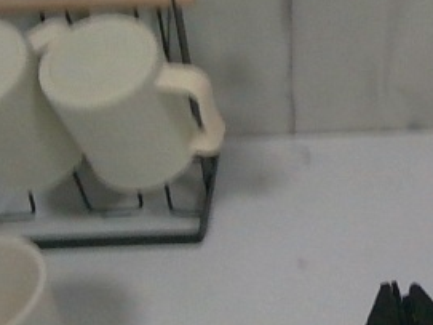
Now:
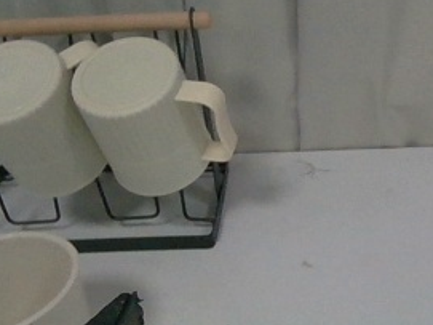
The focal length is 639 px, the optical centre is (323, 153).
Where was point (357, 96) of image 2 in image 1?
[356, 78]
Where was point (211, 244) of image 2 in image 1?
[199, 239]
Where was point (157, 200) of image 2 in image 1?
[140, 193]
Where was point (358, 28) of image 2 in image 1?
[358, 3]
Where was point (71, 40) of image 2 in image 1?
[42, 17]
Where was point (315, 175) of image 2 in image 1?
[311, 162]
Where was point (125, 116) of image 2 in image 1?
[98, 105]
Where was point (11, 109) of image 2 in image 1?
out of view
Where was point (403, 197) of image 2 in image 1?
[406, 187]
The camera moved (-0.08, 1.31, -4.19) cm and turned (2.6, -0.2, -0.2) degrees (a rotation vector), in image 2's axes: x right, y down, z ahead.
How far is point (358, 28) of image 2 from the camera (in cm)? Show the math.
In image 1: (358, 3)
Lens distortion: small
Corrected for the turn = (358, 3) rotated by (-2.6, 0.2, 0.2) degrees = (360, 33)
Shift in y = 33 - 28 = 5 px, too small to triangulate
Estimated depth ~ 55.9 cm
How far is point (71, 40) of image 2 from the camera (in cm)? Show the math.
In image 1: (42, 17)
Lens distortion: small
Corrected for the turn = (42, 17) rotated by (-2.6, 0.2, 0.2) degrees = (47, 46)
Shift in x = 47 - 71 = -24 px
Pixels from centre = 47 - 323 = -276 px
Depth = (focal length * move right - pixels from centre * move ahead) / shift = (639 * (-0.08) - (-276) * (-4.19)) / (-24) = (-51.12 - 1156.44) / (-24) = -1207.56 / (-24) = 50.3 cm
